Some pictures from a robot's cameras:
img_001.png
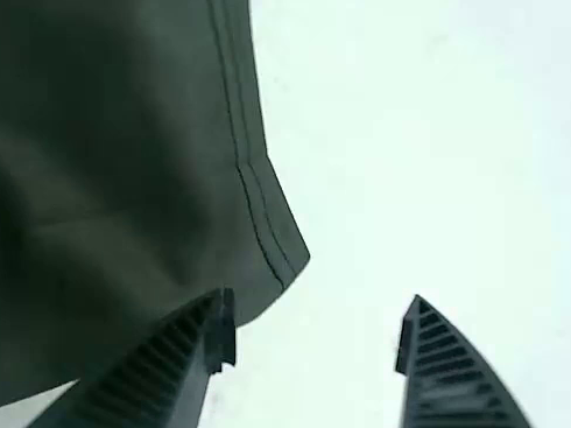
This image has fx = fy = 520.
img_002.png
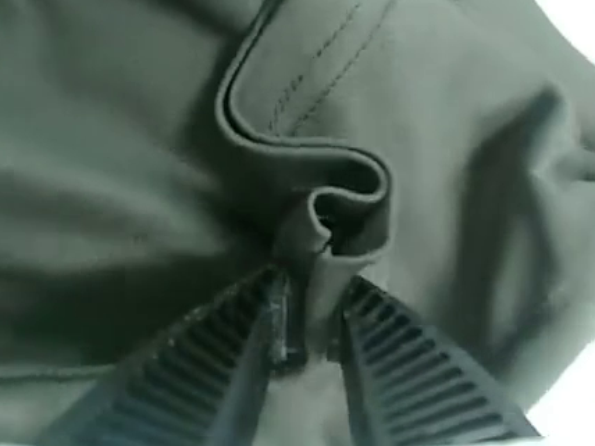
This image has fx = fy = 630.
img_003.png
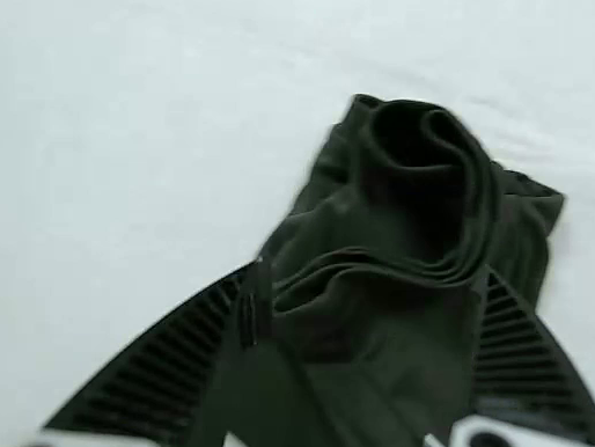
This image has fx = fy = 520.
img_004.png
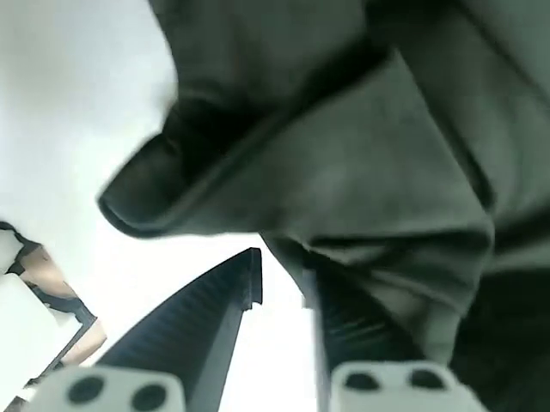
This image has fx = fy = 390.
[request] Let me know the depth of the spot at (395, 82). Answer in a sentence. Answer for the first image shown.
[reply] The range from the camera to the spot at (395, 82) is 21.3 cm.
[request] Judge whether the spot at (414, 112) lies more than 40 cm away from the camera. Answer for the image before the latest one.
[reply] No
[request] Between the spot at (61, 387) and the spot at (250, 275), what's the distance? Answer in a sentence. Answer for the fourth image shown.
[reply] The direct distance between the spot at (61, 387) and the spot at (250, 275) works out to 6.3 cm.
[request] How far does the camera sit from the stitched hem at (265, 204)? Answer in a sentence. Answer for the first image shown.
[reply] Seen from the camera, the stitched hem at (265, 204) lies at a depth of 19.4 cm.
